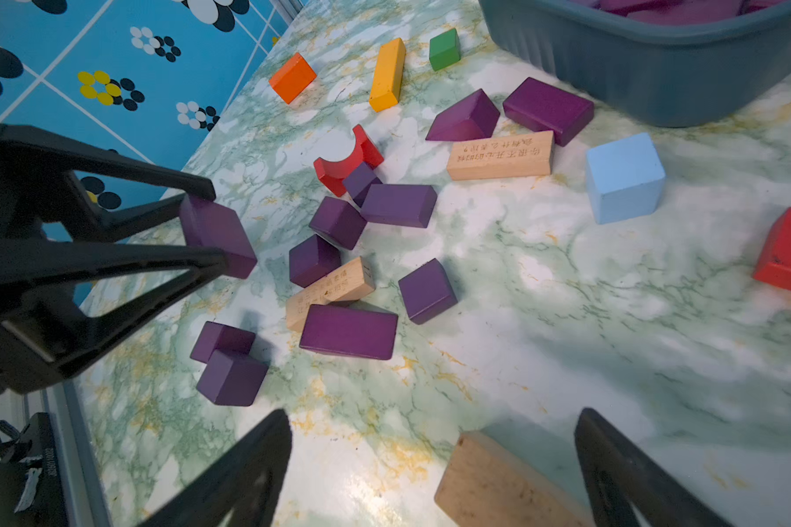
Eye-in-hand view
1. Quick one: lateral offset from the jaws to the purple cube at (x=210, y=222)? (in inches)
5.1 in to the left
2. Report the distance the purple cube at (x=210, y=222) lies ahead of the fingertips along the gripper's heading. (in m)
0.102 m
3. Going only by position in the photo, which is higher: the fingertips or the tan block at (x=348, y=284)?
the tan block at (x=348, y=284)
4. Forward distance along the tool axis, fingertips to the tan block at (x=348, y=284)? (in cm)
12.5 cm
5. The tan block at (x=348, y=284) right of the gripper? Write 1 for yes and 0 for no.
0
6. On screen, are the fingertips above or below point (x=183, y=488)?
above
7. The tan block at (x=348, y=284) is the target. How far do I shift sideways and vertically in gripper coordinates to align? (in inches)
2.3 in to the left and 1.1 in down
